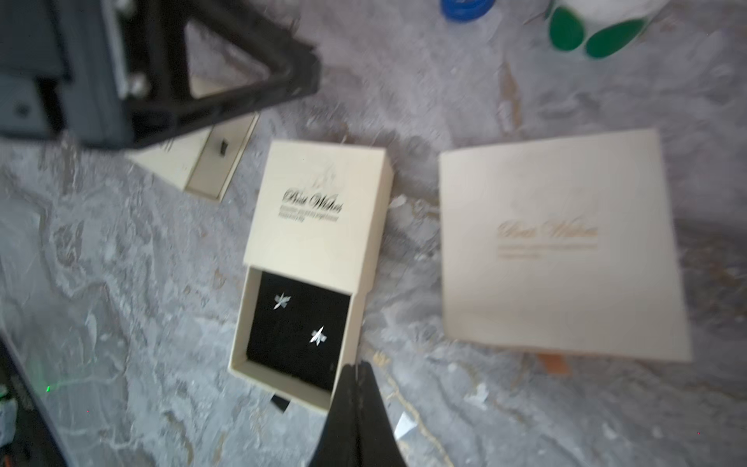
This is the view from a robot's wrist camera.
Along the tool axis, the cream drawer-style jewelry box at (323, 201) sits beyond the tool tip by 9 cm.
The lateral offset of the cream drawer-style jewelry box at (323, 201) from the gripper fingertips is 2 cm to the left.
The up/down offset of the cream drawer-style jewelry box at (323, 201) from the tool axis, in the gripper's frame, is 3 cm up.
